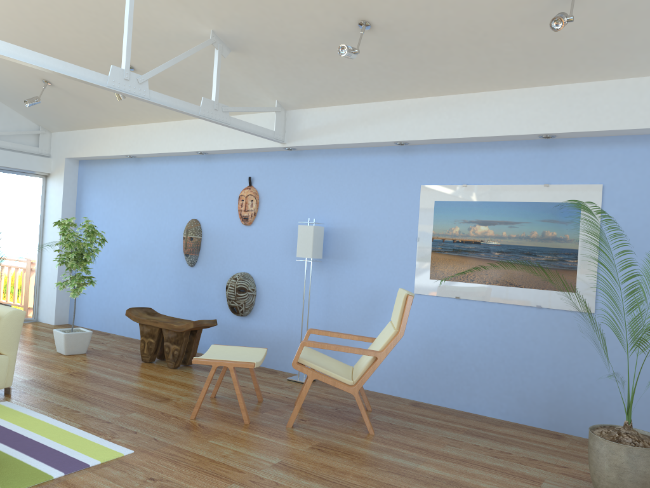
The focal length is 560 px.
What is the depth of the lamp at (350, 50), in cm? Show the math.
Endpoints: (369, 23), (341, 56)
Real size ~ 31.2 cm
Apparent size = sqrt((369 - 341)**2 + (56 - 23)**2) = 43 px
Distance from the camera = focal length * real size / apparent size = 560 * 31.2 / 43 = 406.3 cm
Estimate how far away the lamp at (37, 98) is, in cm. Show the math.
Endpoints: (49, 82), (26, 107)
Real size ~ 37.4 cm
Apparent size = sqrt((49 - 26)**2 + (107 - 82)**2) = 34 px
Distance from the camera = focal length * real size / apparent size = 560 * 37.4 / 34 = 616.0 cm
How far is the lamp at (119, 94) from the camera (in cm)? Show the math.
Endpoints: (134, 69), (116, 99)
Real size ~ 33.9 cm
Apparent size = sqrt((134 - 116)**2 + (99 - 69)**2) = 35 px
Distance from the camera = focal length * real size / apparent size = 560 * 33.9 / 35 = 542.4 cm
